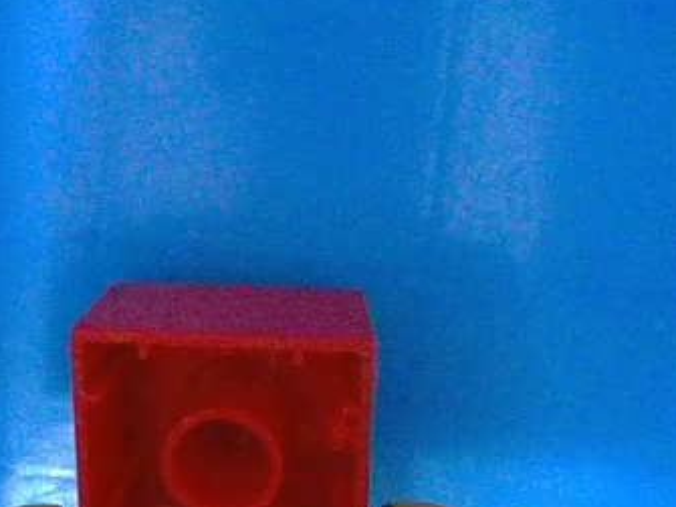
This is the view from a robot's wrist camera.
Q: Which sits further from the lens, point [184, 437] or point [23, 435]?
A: Point [23, 435]
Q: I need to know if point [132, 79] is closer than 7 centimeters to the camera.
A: Nope
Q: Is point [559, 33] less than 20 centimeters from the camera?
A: Yep
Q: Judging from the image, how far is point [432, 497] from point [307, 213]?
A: 4.2 centimeters
